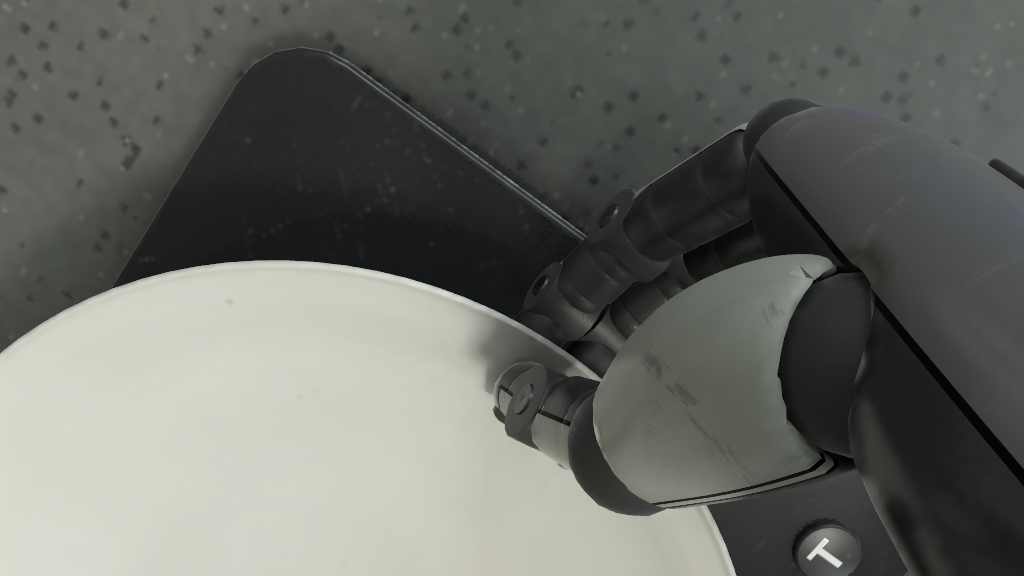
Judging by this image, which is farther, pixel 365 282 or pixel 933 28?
pixel 933 28

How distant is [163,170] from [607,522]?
0.15m

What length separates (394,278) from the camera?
15.0cm

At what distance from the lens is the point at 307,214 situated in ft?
0.63

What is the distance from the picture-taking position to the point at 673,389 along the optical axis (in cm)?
8.4

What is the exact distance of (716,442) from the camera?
0.267 feet

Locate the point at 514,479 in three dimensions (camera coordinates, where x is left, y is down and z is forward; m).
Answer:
(-0.001, 0.043, 0.172)

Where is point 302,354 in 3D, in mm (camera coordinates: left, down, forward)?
(45, 14, 165)

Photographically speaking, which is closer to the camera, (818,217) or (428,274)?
(818,217)

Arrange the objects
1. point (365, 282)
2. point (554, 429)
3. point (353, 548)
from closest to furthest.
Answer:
point (554, 429) < point (365, 282) < point (353, 548)

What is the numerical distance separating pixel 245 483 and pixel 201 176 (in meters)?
0.08

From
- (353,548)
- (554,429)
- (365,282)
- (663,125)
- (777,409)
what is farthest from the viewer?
(663,125)

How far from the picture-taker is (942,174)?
0.08m

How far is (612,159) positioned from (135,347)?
0.406ft

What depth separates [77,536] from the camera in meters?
0.18

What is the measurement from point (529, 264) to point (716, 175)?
0.257ft

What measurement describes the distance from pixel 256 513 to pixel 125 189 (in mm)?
97

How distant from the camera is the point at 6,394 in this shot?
6.39 inches

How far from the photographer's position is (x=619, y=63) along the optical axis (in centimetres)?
19.8

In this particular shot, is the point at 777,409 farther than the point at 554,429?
No

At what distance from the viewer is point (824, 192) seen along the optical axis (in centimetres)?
8.6

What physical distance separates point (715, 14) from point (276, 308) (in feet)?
0.43

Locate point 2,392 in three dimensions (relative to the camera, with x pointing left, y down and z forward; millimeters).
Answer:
(108, 22, 162)
